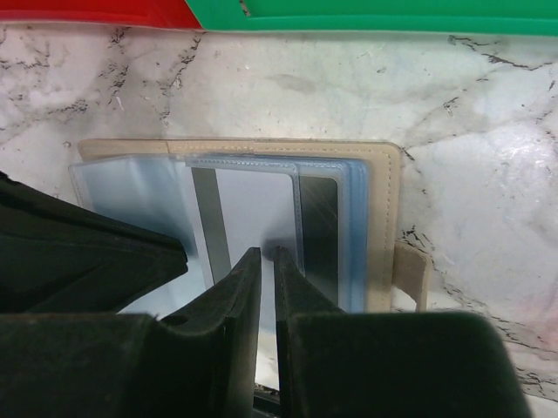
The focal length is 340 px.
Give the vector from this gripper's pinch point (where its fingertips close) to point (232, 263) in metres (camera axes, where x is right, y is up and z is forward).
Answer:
(-0.018, -0.006, 0.019)

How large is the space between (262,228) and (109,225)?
6.9cm

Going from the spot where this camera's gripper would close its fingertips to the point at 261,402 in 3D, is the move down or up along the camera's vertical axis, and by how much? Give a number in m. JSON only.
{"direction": "down", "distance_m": 0.117}

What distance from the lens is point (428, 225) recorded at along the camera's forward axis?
0.133 m

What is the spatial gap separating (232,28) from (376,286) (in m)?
0.113

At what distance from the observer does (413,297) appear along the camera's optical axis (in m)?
0.138

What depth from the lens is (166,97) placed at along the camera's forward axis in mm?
152

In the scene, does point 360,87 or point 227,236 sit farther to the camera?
point 227,236

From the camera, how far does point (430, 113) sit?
11.6 centimetres

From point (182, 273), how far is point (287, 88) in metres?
0.103

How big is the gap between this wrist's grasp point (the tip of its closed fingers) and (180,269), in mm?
49

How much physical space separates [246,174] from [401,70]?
0.070m

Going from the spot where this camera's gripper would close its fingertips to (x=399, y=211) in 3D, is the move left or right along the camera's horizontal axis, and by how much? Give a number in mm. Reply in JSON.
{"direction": "right", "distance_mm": 53}

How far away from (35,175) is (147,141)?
0.333 feet

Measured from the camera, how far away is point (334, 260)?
0.474ft

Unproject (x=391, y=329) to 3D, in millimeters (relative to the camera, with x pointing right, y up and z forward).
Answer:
(11, -11, 33)

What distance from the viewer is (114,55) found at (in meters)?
0.152

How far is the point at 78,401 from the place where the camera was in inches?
1.14

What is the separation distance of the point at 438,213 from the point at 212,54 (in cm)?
10.8

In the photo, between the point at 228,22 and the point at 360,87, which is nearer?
the point at 228,22

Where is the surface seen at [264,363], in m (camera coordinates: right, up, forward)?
(-0.010, -0.093, 0.208)

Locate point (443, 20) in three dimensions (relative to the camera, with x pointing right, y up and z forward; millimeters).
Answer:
(36, 43, 76)

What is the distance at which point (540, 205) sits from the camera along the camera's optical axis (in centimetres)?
11.5

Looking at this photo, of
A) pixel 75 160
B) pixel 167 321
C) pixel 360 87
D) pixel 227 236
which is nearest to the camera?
pixel 167 321

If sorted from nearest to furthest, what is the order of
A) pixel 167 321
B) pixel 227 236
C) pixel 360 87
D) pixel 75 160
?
1. pixel 167 321
2. pixel 360 87
3. pixel 227 236
4. pixel 75 160

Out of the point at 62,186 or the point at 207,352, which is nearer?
the point at 207,352

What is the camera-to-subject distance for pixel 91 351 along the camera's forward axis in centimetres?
3.2
